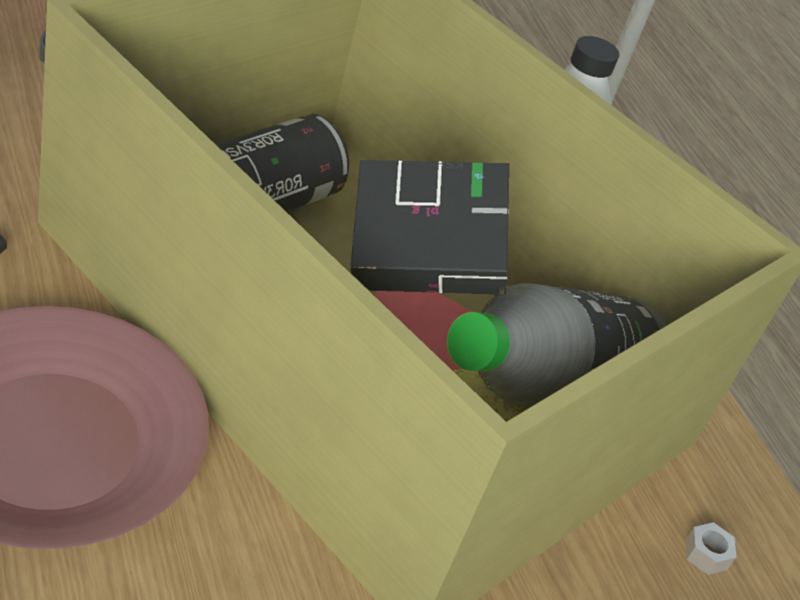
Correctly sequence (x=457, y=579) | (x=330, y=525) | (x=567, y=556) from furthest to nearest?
(x=567, y=556) > (x=330, y=525) > (x=457, y=579)

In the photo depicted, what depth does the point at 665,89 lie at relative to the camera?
283.1 cm

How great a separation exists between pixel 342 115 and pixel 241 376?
32.1cm

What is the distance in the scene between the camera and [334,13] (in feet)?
2.863

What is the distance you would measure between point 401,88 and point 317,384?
32.3 centimetres

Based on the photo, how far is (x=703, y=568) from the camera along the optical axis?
0.731 m

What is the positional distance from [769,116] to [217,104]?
225.4 cm

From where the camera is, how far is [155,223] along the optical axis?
0.699m

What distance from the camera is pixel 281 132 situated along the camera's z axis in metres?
0.843

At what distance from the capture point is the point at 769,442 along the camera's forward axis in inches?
81.12

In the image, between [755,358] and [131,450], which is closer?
[131,450]

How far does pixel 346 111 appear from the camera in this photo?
3.085 ft

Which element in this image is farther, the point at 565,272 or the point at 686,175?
the point at 565,272

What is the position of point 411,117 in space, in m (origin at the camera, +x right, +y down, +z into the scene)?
(0.008, -0.133, 0.889)

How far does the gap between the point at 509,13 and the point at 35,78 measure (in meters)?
2.127

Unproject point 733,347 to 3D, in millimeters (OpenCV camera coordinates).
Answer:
(194, 28, 711)

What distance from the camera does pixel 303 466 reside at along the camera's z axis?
0.672 metres
